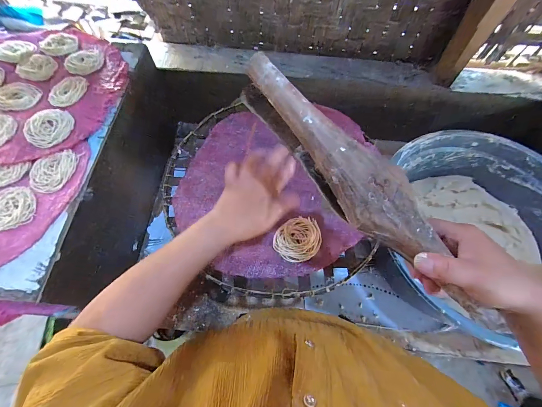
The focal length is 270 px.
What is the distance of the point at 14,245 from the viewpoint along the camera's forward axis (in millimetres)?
380

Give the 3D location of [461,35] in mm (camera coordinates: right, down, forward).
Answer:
(457, -403, 638)

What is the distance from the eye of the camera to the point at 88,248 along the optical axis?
0.450 metres

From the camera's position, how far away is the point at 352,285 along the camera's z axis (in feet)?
1.955

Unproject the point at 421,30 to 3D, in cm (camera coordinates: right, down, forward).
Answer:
(38.7, -44.5, 68.6)

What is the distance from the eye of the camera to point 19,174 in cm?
42.6

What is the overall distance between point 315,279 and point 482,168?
52.2 cm

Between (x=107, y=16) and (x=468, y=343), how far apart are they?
126.0 cm

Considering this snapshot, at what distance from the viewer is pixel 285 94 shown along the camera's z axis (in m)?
0.240

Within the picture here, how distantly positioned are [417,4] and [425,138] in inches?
13.46

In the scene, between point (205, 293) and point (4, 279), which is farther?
point (205, 293)

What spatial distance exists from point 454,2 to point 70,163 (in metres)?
0.872

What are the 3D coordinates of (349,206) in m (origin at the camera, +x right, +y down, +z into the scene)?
(0.072, 0.003, 0.244)

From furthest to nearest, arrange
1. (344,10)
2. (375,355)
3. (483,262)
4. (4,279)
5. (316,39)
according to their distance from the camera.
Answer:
(316,39) > (344,10) > (4,279) > (375,355) > (483,262)

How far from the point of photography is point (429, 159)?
0.625 metres

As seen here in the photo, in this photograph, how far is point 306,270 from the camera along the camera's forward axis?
40.3 centimetres

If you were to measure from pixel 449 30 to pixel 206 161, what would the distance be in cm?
68.8

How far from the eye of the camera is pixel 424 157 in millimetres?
609

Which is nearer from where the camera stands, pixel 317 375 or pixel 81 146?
pixel 317 375

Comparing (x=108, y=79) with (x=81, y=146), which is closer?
(x=81, y=146)

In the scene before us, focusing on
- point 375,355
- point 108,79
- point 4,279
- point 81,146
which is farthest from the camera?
point 108,79

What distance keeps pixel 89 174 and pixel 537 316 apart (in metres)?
0.580

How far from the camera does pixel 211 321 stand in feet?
1.840
